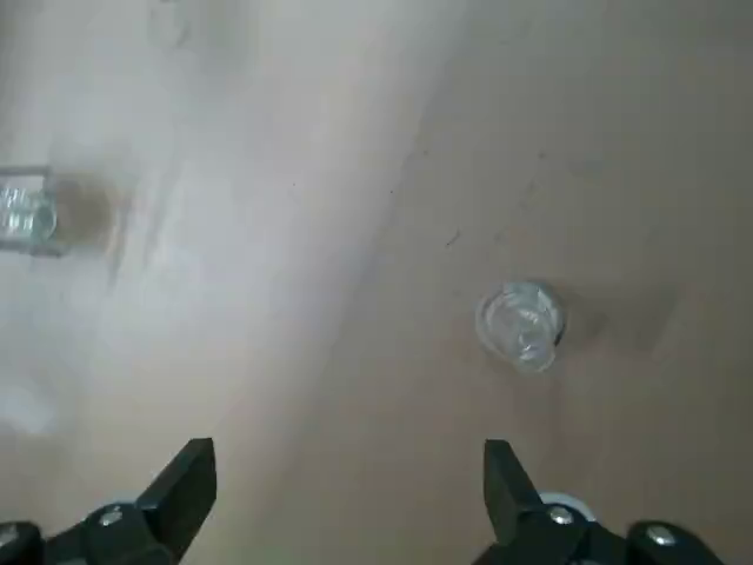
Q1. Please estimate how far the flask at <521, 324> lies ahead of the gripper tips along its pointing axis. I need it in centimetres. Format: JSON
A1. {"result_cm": 34.0}

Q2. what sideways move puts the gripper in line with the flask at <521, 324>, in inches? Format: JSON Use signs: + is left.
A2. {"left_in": -6.4}

